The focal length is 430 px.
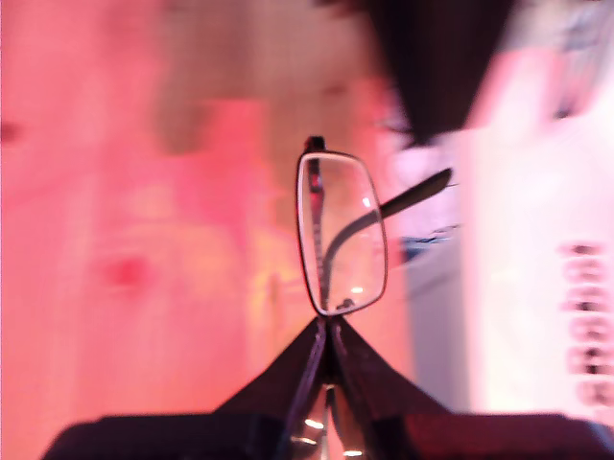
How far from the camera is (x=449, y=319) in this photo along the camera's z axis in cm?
28.5

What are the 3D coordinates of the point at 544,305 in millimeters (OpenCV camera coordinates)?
(165, 50, 311)

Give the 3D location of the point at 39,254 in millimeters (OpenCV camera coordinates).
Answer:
(-140, 10, 222)

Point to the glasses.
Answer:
[341, 235]

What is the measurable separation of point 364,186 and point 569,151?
298 mm

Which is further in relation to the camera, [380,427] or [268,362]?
[268,362]

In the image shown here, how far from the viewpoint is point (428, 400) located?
0.08 m

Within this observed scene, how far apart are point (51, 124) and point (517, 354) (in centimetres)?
32.0

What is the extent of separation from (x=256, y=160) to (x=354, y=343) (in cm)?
18.5

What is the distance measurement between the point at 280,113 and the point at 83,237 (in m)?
0.14

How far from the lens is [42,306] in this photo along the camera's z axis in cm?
21.6

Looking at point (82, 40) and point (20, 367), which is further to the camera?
point (82, 40)

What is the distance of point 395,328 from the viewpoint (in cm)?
27.0

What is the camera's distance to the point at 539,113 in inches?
14.36

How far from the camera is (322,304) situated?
134 mm

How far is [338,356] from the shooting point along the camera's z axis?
0.351ft

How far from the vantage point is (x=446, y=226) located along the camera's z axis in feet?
1.00

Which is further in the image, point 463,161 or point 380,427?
point 463,161
